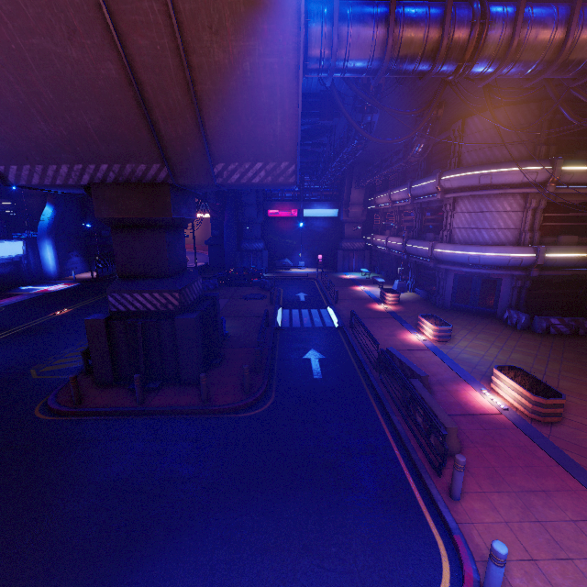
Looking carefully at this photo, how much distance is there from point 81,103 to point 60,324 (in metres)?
16.0

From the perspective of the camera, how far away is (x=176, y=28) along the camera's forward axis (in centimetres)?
664

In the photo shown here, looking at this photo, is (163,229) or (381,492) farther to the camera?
(163,229)

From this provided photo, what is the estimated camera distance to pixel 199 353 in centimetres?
1137

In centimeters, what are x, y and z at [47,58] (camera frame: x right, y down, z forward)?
(-597, -570, 711)

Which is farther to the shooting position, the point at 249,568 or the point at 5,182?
the point at 5,182

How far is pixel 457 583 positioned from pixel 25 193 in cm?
4967

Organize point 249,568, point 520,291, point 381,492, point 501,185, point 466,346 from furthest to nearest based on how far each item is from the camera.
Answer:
point 520,291 > point 501,185 > point 466,346 > point 381,492 > point 249,568

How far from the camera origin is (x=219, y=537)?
600 centimetres

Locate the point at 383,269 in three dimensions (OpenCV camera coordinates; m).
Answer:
(10.85, -2.92, 35.25)

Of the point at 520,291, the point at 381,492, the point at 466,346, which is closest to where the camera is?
the point at 381,492

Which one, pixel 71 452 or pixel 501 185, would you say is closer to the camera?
pixel 71 452

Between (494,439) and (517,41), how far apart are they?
1117cm

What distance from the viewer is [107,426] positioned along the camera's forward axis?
9.30m

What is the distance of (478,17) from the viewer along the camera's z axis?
797 cm

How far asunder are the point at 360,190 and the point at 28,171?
3073 cm

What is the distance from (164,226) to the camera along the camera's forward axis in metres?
10.8

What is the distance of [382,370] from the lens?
1243cm

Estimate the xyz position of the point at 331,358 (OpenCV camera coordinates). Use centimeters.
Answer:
(181, 308, 1398)

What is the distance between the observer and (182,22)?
21.6 feet

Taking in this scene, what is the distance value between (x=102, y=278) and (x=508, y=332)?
38779mm

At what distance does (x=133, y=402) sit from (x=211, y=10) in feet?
37.3

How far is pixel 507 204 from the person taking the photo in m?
17.4
